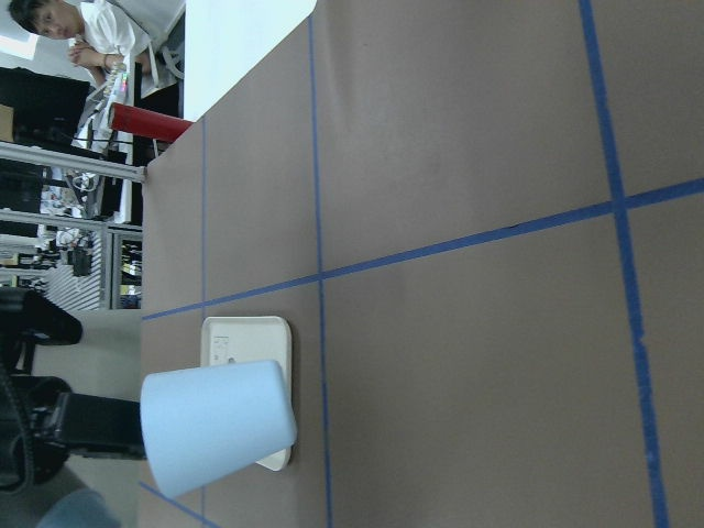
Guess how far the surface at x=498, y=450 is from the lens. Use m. 0.457
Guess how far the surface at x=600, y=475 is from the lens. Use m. 0.387
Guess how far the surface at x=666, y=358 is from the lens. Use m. 0.358
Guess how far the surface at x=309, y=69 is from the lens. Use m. 0.755
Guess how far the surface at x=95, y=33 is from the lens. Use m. 2.282
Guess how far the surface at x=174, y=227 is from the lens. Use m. 1.164
